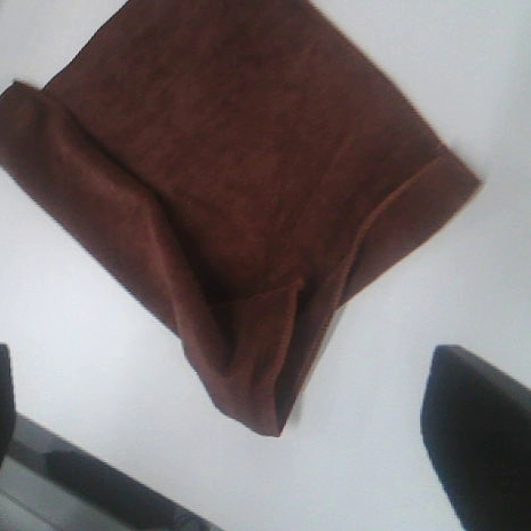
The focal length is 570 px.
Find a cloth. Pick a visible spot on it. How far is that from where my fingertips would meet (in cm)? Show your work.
Where the fingertips would meet: pixel (219, 385), depth ≈ 12.0 cm
Cloth: pixel (220, 147), depth ≈ 39.0 cm
Forward = object depth - fingertip depth = 39.0 - 12.0 = 27.0 cm
Right of the fingertips ≈ 0.1 cm
Down from the fingertips ≈ -9.2 cm
Distance = √(forward² + right² + down²) = √(27.0² + 0.1² + (-9.2)²) = 28.5 cm
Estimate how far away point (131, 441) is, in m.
0.410
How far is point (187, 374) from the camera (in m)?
0.400
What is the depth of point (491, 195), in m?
0.348
